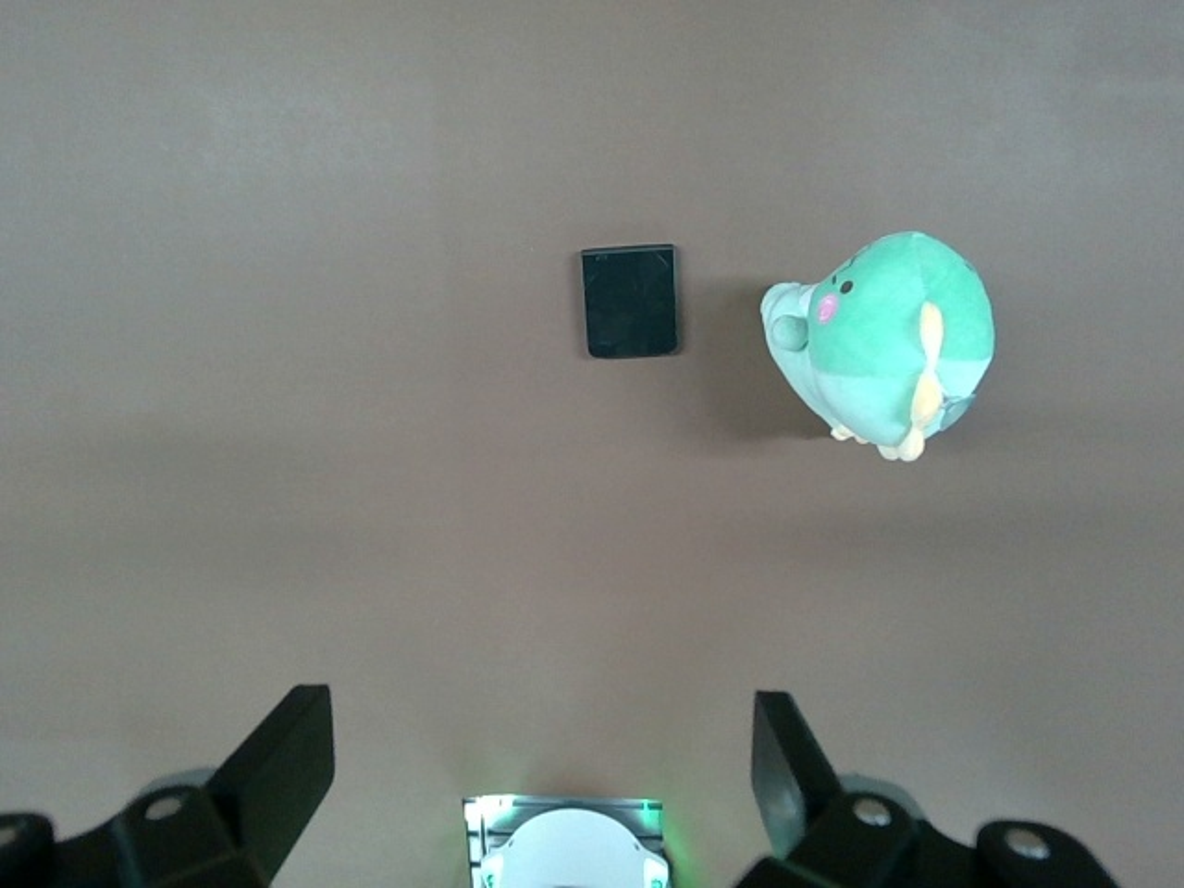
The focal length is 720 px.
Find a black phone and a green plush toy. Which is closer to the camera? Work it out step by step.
Black phone: pixel (631, 282), depth ≈ 55.5 cm
Green plush toy: pixel (885, 346), depth ≈ 39.7 cm
Compare the depths: 39.7 < 55.5
Closer: green plush toy
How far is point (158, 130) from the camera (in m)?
0.549
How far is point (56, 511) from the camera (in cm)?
64.2
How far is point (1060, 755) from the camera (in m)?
0.664
